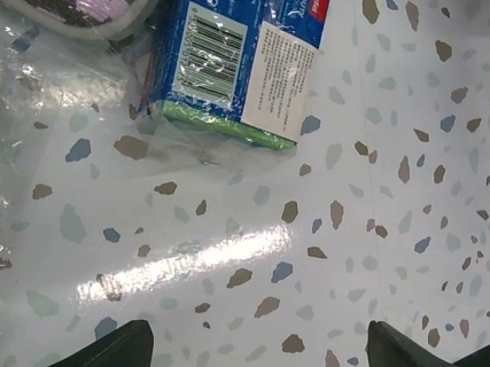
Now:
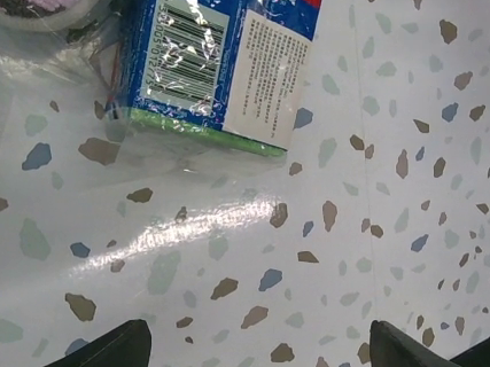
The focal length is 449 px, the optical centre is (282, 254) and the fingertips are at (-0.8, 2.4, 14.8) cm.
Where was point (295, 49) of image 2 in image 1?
[303, 56]
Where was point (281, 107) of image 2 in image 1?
[292, 104]
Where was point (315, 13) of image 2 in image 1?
[320, 25]
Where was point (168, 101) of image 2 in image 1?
[195, 95]
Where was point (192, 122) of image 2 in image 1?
[215, 114]
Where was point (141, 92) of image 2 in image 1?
[173, 87]
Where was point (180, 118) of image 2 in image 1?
[205, 110]
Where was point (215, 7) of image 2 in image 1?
[235, 18]
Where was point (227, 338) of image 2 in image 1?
[242, 326]
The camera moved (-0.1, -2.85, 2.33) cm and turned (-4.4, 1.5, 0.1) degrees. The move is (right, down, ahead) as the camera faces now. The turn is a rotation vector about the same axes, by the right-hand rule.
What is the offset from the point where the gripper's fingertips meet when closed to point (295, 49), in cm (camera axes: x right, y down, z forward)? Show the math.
Same point in image 1: (303, 56)
Lens distortion: small
Without the rotation = (303, 56) rotated by (4.4, -1.5, -0.1) degrees = (291, 13)
Shift in y = 13 - 49 = -36 px
Pixels from centre = 13 - 254 = -241 px
Depth = (focal length × move down - pixels from centre × move ahead) / shift = (449 × (-2.85) - (-241) × 2.33) / (-36) = (-1279.65 - (-561.53)) / (-36) = -718.12 / (-36) = 19.9 cm
Right of the camera = (x - centre x) × depth / focal length = (295 - 282) × 19.9 / 449 = 0.6 cm
Down from the camera = (y - centre y) × depth / focal length = (49 - 254) × 19.9 / 449 = -9.1 cm
Offset = (right, down, depth) - fingertips = (0.6, -9.1, 19.9) - (-0.8, 2.4, 14.8) = (1.4, -11.5, 5.1) cm
Is that point where the fingertips would close? no
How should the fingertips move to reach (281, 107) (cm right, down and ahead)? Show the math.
Same point in image 1: (292, 104)
Lens distortion: small
Without the rotation = (292, 104) rotated by (4.4, -1.5, -0.1) degrees = (280, 65)
Shift in y = 65 - 107 = -42 px
Pixels from centre = 65 - 254 = -189 px
Depth = (focal length × move down - pixels from centre × move ahead) / shift = (449 × (-2.85) - (-189) × 2.33) / (-42) = (-1279.65 - (-440.37)) / (-42) = -839.28 / (-42) = 20.0 cm
Right of the camera = (x - centre x) × depth / focal length = (281 - 282) × 20.0 / 449 = 0.0 cm
Down from the camera = (y - centre y) × depth / focal length = (107 - 254) × 20.0 / 449 = -6.5 cm
Offset = (right, down, depth) - fingertips = (0.0, -6.5, 20.0) - (-0.8, 2.4, 14.8) = (0.8, -8.9, 5.2) cm
Is that point where the fingertips would close? no
